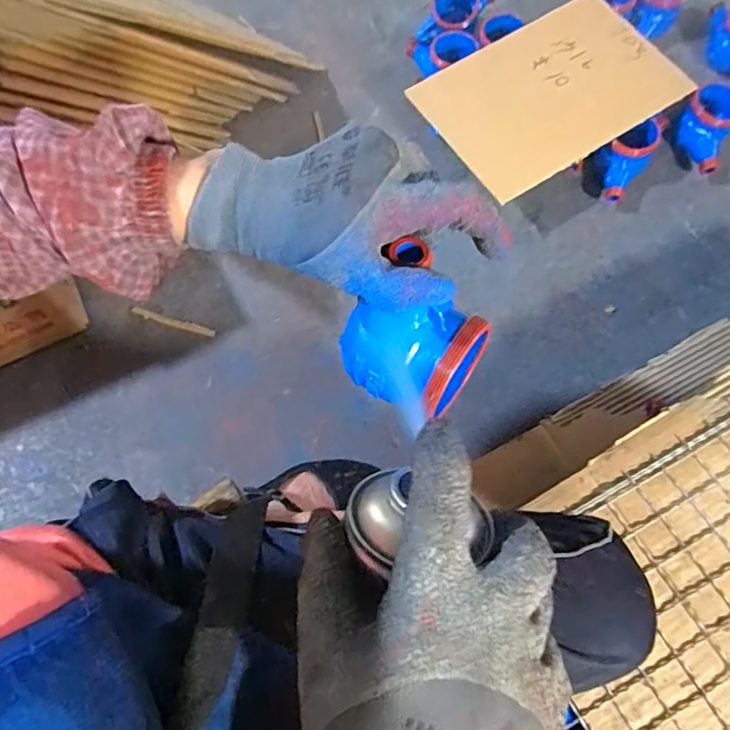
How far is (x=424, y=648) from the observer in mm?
175

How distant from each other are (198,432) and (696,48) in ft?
3.469

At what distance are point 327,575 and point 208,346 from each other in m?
0.664

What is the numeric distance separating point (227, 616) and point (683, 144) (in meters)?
0.955

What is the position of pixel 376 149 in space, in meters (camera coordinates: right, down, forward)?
(0.006, -0.107, 0.276)

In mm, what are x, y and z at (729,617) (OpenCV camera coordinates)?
(341, 237, 510)

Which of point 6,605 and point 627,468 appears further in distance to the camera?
point 627,468

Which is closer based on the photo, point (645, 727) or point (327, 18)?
point (645, 727)

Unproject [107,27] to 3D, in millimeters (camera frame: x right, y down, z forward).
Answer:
(-286, -376, 627)

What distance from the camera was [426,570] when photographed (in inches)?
7.33

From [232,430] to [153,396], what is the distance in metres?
0.123

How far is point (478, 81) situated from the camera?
874 mm

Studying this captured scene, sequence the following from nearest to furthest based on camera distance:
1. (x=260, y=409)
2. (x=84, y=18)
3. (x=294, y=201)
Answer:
(x=294, y=201) → (x=84, y=18) → (x=260, y=409)

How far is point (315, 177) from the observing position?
281 millimetres

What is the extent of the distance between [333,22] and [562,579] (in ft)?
3.462

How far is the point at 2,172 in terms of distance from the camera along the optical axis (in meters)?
0.270

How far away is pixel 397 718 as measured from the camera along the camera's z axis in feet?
0.567

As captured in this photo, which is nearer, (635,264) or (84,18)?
(84,18)

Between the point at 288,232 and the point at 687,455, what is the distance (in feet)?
1.611

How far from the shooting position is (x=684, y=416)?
1.903 ft

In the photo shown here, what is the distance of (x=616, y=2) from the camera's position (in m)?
0.959

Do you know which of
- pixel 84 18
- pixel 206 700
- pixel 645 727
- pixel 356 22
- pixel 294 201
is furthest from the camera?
pixel 356 22

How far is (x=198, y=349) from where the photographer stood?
32.66 inches
